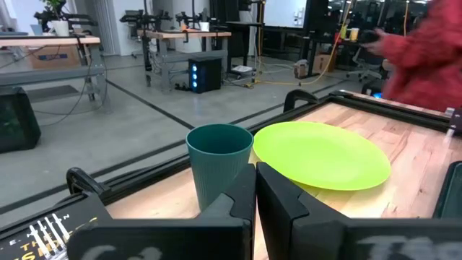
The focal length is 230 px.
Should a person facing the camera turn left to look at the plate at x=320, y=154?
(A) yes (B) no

(A) yes

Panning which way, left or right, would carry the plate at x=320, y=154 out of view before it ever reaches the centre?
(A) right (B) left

(B) left

